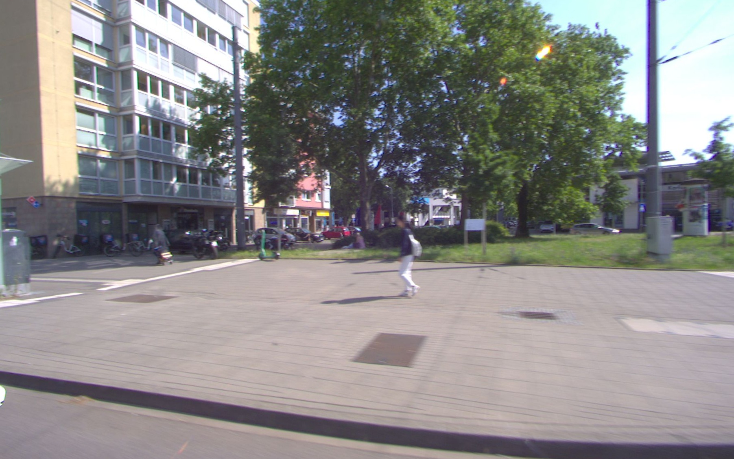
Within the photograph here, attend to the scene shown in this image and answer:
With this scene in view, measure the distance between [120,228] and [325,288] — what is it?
21.9 meters

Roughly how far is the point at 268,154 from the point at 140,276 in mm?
8350

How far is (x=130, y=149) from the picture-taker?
25.2 m

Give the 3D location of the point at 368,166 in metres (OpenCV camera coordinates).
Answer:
(0.09, -4.41, 29.14)

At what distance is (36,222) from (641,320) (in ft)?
89.6

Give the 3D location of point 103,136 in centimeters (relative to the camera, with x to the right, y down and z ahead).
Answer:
(-1633, -554, 2445)

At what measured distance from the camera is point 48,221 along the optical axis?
21.2m

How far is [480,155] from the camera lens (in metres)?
14.8

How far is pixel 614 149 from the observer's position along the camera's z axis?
111 feet

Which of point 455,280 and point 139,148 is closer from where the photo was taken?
point 455,280

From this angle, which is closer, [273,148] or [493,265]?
[493,265]

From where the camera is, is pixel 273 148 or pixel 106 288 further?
pixel 273 148

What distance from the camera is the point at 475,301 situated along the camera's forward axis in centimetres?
764

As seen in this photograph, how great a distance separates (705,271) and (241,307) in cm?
1209

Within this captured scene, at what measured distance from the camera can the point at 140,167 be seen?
2508 centimetres

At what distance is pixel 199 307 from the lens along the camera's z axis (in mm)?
7312

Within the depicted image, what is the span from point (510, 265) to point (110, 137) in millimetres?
24990

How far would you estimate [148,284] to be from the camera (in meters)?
10.5

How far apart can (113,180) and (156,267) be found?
1464 cm

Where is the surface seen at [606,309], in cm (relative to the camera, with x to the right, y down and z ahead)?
(412, 133, 696)

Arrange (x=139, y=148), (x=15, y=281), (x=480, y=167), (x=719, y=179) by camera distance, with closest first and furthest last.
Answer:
1. (x=15, y=281)
2. (x=480, y=167)
3. (x=719, y=179)
4. (x=139, y=148)

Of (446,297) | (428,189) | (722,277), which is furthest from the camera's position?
(428,189)

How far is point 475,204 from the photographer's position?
123 ft
